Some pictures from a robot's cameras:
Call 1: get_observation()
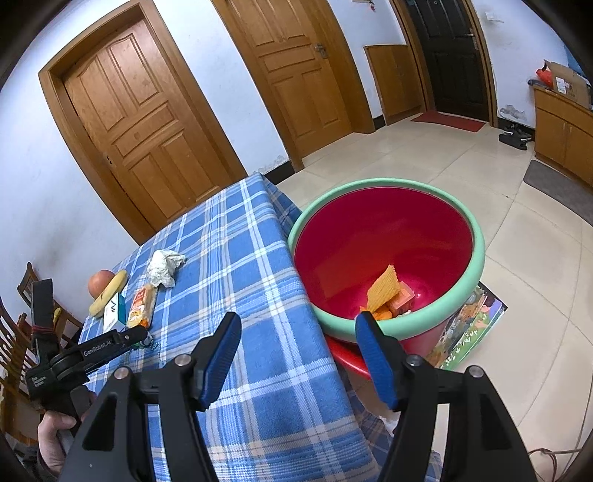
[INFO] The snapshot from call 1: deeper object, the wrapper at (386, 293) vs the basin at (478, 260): the wrapper
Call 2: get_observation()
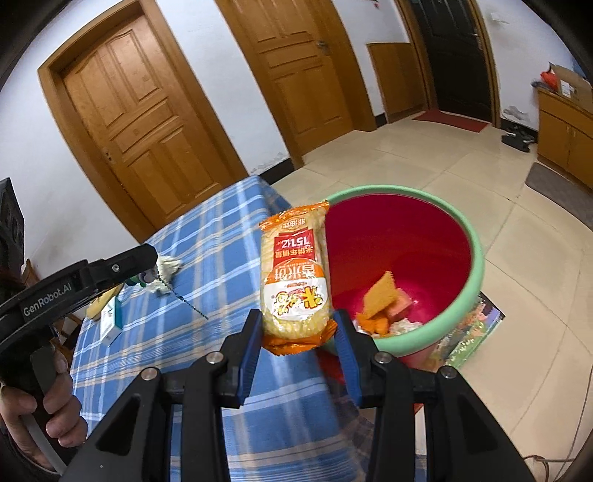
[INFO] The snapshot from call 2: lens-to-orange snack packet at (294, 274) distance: 12.6 cm
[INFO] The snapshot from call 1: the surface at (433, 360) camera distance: 34.0 cm
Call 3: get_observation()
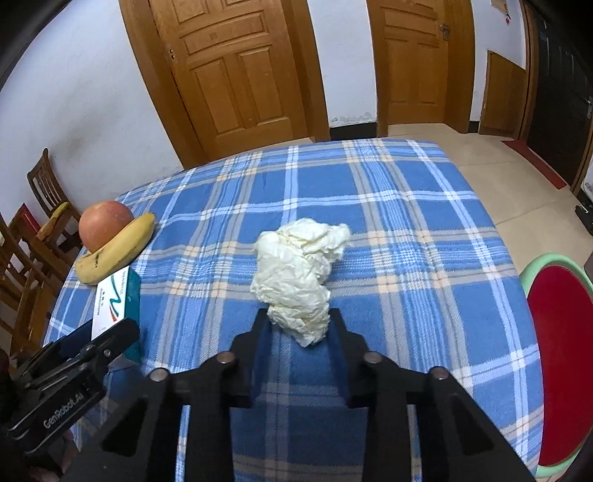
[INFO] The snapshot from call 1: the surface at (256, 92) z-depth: 129.9 cm
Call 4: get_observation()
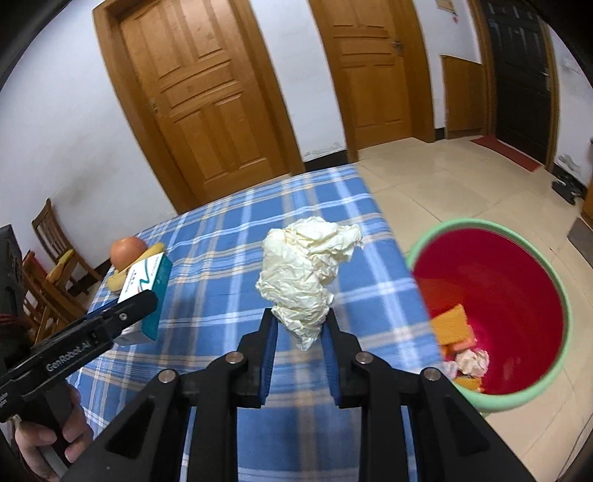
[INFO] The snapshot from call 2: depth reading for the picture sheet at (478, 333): 32.8 cm
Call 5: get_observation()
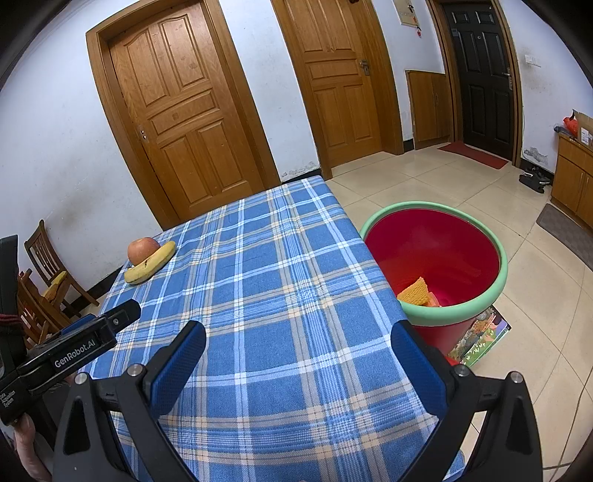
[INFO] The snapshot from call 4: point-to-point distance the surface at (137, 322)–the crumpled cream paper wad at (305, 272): 14.0 cm
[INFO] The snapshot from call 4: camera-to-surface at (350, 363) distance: 7.6 cm
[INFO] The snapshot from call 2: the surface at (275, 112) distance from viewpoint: 143.5 cm
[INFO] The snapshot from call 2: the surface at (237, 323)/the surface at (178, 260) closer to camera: the surface at (237, 323)
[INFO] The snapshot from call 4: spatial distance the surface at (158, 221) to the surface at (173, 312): 156.0 cm
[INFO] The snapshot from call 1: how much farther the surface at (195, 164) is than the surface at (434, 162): 32.6 cm
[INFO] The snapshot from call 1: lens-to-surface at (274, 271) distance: 23.8 cm
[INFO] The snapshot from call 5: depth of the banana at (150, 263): 37.7 cm
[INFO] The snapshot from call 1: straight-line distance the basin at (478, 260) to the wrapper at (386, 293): 25.2 cm
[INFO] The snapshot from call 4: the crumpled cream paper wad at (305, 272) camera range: 11.1 cm
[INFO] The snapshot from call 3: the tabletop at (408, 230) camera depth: 15.8 cm
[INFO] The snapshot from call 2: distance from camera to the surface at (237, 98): 125.0 cm
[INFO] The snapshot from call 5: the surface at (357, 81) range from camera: 161.7 cm
